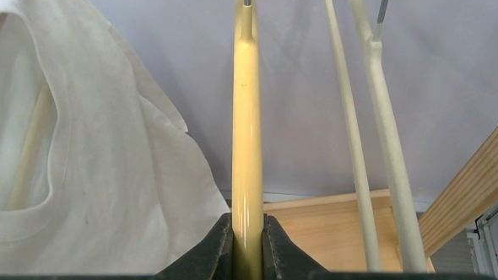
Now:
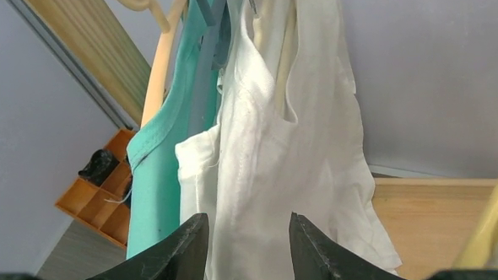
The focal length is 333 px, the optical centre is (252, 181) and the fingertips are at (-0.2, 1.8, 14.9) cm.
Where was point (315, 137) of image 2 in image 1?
[123, 192]
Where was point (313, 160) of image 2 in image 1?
[127, 216]
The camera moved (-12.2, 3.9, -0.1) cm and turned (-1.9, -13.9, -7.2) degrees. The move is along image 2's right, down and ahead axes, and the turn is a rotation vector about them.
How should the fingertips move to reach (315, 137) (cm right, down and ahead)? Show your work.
Match in image 1: (123, 192)
Lens distortion: small
Without the rotation = (123, 192) rotated by (1.9, 13.9, 7.2) degrees = (210, 170)
Disparity in x = 210 - 315 = -105 px
Pixels from centre = 210 - 252 = -42 px
Depth = (focal length · move right - pixels from centre · move ahead) / disparity = (333 · (-12.2) - (-42) · (-0.1)) / (-105) = (-4062.6 - 4.2) / (-105) = -4066.8 / (-105) = 38.7 cm
Right of the camera = (x - centre x) · depth / focal length = (315 - 252) · 38.7 / 333 = 7.3 cm
Down from the camera = (y - centre y) · depth / focal length = (137 - 181) · 38.7 / 333 = -5.1 cm
Offset = (right, down, depth) - fingertips = (7.3, -5.1, 38.7) - (-0.2, 1.8, 14.9) = (7.5, -6.9, 23.8) cm
Would the fingertips close on that exact spot? no
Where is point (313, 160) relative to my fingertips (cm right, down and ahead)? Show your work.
Match in image 1: (127, 216)
Lens distortion: small
Without the rotation = (127, 216) rotated by (1.9, 13.9, 7.2) degrees = (211, 193)
Disparity in x = 211 - 313 = -102 px
Pixels from centre = 211 - 252 = -41 px
Depth = (focal length · move right - pixels from centre · move ahead) / disparity = (333 · (-12.2) - (-41) · (-0.1)) / (-102) = (-4062.6 - 4.1) / (-102) = -4066.7 / (-102) = 39.9 cm
Right of the camera = (x - centre x) · depth / focal length = (313 - 252) · 39.9 / 333 = 7.3 cm
Down from the camera = (y - centre y) · depth / focal length = (160 - 181) · 39.9 / 333 = -2.5 cm
Offset = (right, down, depth) - fingertips = (7.3, -2.5, 39.9) - (-0.2, 1.8, 14.9) = (7.5, -4.3, 25.0) cm
Would the fingertips close on that exact spot? no
